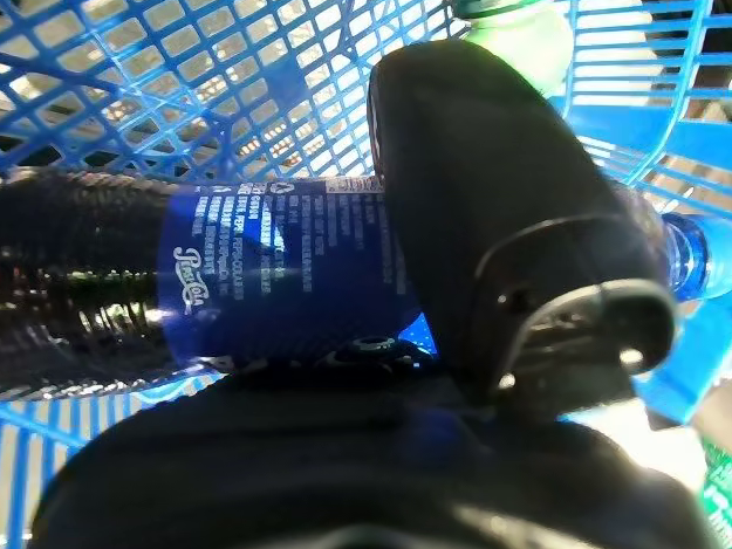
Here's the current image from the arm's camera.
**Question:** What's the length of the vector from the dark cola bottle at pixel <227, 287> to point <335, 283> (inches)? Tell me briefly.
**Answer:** As the crow flies, the dark cola bottle at pixel <227, 287> to point <335, 283> is 0.9 in.

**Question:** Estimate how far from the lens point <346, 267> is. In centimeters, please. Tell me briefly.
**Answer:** The distance between the lens and point <346, 267> is 7.9 cm.

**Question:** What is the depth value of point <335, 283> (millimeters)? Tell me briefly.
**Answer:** The estimated depth of point <335, 283> from the camera is 79 mm.

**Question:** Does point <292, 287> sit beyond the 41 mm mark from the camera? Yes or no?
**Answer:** Yes.

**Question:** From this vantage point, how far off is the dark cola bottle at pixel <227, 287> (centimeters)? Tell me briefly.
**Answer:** The dark cola bottle at pixel <227, 287> sits 7.8 cm from the camera.

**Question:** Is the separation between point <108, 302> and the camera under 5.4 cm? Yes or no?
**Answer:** No.

